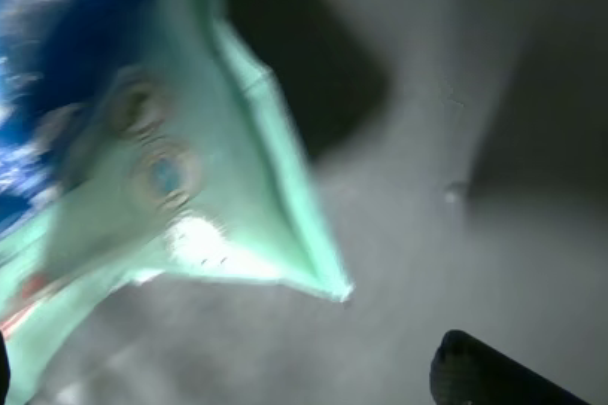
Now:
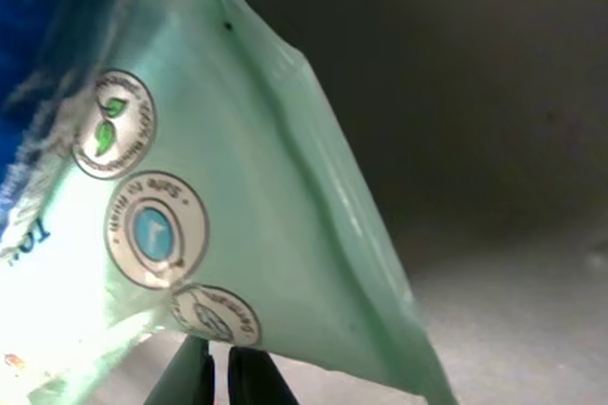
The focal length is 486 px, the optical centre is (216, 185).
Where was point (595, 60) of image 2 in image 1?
[438, 65]
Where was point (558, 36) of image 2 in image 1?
[415, 49]
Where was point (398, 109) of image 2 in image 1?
[318, 96]
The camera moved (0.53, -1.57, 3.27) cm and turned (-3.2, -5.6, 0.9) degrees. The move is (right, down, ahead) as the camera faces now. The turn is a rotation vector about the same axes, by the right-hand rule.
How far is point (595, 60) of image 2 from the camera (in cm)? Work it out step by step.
Match in image 1: (438, 65)
Lens distortion: small
Corrected for the turn = (438, 65) rotated by (3.2, 5.6, -0.9) degrees = (500, 24)
Disparity in x = 500 - 595 = -95 px
Pixels from centre = 500 - 216 = 284 px
Depth = (focal length * move right - pixels from centre * move ahead) / disparity = (486 * 0.53 - 284 * 3.27) / (-95) = (257.58 - 928.68) / (-95) = -671.1 / (-95) = 7.1 cm
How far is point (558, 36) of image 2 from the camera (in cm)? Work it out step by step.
Match in image 1: (415, 49)
Lens distortion: small
Corrected for the turn = (415, 49) rotated by (3.2, 5.6, -0.9) degrees = (475, 8)
Disparity in x = 475 - 558 = -83 px
Pixels from centre = 475 - 216 = 259 px
Depth = (focal length * move right - pixels from centre * move ahead) / disparity = (486 * 0.53 - 259 * 3.27) / (-83) = (257.58 - 846.93) / (-83) = -589.35 / (-83) = 7.1 cm
